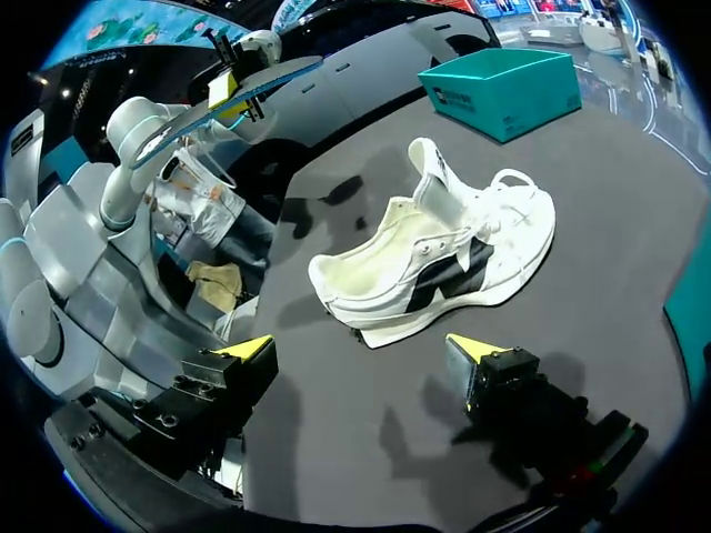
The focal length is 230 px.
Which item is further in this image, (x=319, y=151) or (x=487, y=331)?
(x=319, y=151)

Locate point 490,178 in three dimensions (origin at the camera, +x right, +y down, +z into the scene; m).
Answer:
(0.218, -0.130, 0.337)

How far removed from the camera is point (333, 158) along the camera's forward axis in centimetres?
82.6

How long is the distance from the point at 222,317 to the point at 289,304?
2.786ft

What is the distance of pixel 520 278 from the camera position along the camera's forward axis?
201 mm

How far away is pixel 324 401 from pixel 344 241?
0.287 meters

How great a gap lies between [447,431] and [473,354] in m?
0.157

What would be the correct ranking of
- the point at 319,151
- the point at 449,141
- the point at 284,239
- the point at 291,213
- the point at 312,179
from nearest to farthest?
the point at 449,141 < the point at 284,239 < the point at 291,213 < the point at 312,179 < the point at 319,151

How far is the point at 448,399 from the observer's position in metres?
0.190

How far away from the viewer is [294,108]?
2098 mm

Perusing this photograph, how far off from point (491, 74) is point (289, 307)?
91.0 centimetres

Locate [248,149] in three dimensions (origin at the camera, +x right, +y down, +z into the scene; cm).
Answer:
(-130.4, -123.9, 232.0)

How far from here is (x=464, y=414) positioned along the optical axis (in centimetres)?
17.0

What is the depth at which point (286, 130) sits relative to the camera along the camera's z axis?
7.389ft

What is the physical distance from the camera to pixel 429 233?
0.248 metres

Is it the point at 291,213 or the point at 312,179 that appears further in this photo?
the point at 312,179

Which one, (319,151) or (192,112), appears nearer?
(192,112)

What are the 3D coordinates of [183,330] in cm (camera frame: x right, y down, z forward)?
(-53.1, 22.4, 53.6)

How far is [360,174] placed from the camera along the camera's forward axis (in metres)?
0.605

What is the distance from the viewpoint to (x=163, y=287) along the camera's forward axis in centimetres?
54.1

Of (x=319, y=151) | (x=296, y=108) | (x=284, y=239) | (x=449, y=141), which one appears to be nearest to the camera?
(x=449, y=141)

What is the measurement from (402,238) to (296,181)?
30.28 inches

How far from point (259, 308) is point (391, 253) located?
1.143 feet
